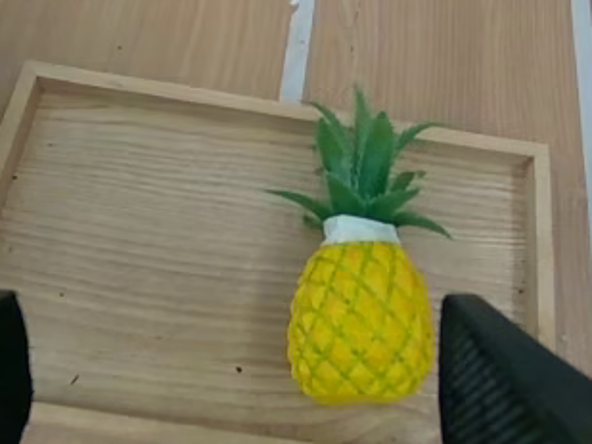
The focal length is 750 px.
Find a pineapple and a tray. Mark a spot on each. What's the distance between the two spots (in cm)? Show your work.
Pineapple: at (361, 343), depth ≈ 26.9 cm
Tray: at (148, 253), depth ≈ 33.4 cm
Difference in the image plane ≈ 9.4 cm
Depth difference = 33.4 - 26.9 = 6.5 cm
Distance = sqrt(difference in the image plane^2 + depth difference^2) = sqrt(9.4^2 + 6.5^2) = 11.4 cm
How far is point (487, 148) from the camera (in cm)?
36.1
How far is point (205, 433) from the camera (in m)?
0.288
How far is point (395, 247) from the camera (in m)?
0.299
